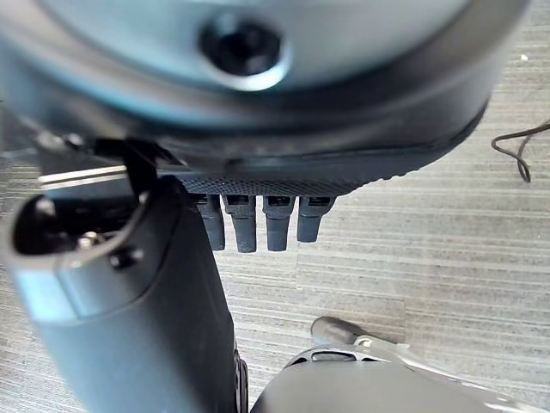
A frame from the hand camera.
Query: How far off is pixel 422,250 from whoever took this picture?
Result: 56.6 centimeters
Query: For this image, determine the depth of pixel 352,200.
Result: 61.7 centimeters
Query: Let me know the depth of pixel 540,233.
Result: 51.8 centimeters
